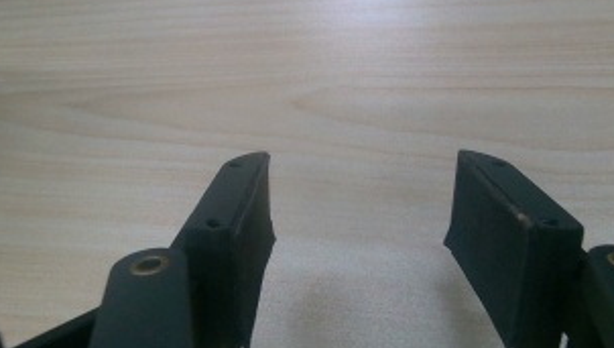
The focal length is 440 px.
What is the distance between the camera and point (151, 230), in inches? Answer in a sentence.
Point (151, 230) is at a depth of 5.7 in.
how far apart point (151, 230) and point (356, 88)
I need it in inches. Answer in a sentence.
From point (151, 230) to point (356, 88) it is 3.4 in.
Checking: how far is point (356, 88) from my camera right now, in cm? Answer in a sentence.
The distance from the camera to point (356, 88) is 16.1 cm.
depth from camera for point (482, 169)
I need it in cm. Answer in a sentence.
From the viewpoint of this photo, point (482, 169) is 8.9 cm away.
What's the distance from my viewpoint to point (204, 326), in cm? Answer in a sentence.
Seen from the camera, point (204, 326) lies at a depth of 7.6 cm.
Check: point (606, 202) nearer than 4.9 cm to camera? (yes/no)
no
